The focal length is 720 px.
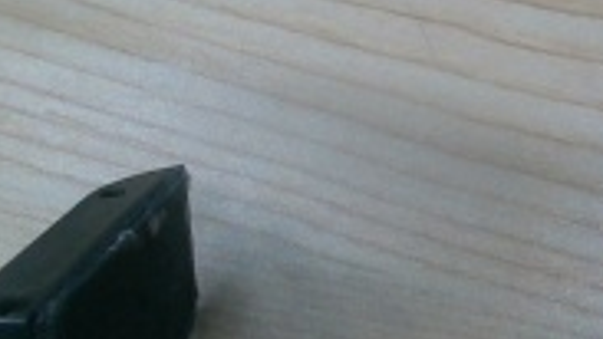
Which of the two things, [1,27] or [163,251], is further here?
[1,27]

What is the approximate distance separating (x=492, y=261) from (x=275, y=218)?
41 millimetres

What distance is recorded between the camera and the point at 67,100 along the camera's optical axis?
15.1cm

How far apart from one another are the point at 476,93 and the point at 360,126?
0.93 inches

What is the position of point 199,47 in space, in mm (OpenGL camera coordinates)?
(-20, 25, -151)

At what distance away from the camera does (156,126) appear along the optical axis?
14.6 centimetres

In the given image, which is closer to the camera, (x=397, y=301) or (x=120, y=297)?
(x=120, y=297)

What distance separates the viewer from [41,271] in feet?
0.240

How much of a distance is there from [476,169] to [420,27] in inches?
1.28

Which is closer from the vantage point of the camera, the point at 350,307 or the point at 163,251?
the point at 163,251

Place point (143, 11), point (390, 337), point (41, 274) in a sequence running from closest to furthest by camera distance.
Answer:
1. point (41, 274)
2. point (390, 337)
3. point (143, 11)

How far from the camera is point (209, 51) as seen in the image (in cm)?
15.0

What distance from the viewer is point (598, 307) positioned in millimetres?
122

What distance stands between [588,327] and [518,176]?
0.100ft

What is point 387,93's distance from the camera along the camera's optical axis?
0.141 meters

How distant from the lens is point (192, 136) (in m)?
0.144

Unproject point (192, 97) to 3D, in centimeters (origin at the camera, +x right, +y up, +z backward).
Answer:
(-2.1, 1.4, -14.7)

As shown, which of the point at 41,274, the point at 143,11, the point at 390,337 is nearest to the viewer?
the point at 41,274

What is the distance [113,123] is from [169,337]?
6.6 centimetres

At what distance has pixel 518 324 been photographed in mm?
123

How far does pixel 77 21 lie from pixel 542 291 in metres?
0.108

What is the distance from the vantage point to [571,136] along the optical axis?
133 millimetres

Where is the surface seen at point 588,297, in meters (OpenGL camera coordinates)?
(0.051, -0.023, -0.123)
